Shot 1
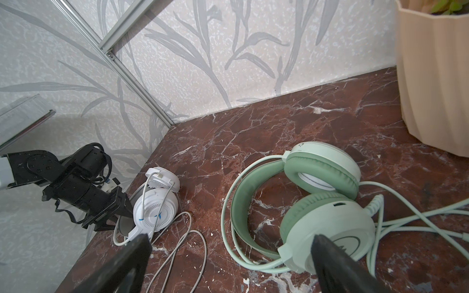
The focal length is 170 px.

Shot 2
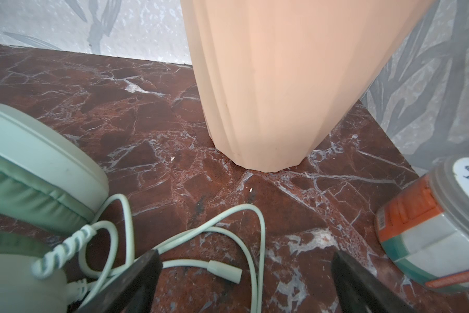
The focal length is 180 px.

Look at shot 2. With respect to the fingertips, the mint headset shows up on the left side of the frame.
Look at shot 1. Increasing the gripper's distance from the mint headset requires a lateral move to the left.
